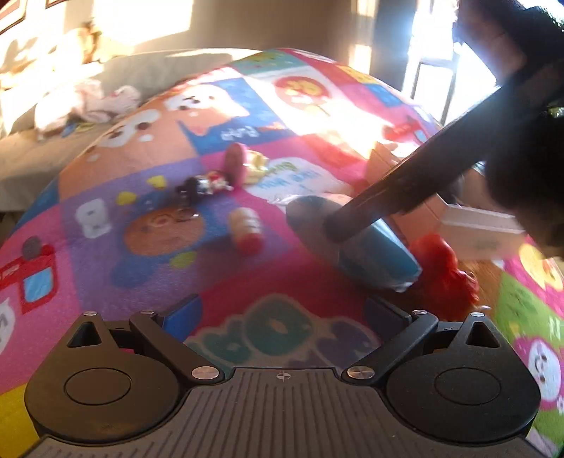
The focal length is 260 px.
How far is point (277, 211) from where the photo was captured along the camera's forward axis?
0.29 meters

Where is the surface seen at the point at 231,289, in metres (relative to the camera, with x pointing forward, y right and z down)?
(0.195, -0.039, 0.043)

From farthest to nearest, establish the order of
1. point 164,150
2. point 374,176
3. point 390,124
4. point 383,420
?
1. point 390,124
2. point 374,176
3. point 164,150
4. point 383,420

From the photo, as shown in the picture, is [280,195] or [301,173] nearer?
[280,195]

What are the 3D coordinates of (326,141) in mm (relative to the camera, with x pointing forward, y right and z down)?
(467, 81, -170)

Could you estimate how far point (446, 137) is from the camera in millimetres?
85

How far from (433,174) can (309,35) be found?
1483 mm

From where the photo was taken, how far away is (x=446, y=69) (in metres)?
2.19

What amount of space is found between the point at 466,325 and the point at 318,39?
154.7cm

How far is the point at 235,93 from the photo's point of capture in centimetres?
45.0

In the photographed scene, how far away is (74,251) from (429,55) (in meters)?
3.70

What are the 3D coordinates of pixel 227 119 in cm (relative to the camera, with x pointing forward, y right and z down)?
(40.3, -9.2, -18.8)

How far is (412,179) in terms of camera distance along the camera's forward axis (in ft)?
0.34

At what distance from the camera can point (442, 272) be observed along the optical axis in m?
0.17

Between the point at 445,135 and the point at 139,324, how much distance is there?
0.14 meters

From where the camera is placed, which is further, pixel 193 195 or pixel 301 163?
pixel 301 163

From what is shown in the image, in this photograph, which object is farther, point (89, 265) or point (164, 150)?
point (164, 150)

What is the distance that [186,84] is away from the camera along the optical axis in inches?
17.12

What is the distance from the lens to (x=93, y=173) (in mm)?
261

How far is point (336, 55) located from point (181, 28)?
822 mm

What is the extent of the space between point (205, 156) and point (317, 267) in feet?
0.73

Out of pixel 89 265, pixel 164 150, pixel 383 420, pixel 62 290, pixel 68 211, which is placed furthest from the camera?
pixel 164 150

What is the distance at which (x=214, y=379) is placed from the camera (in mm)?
56
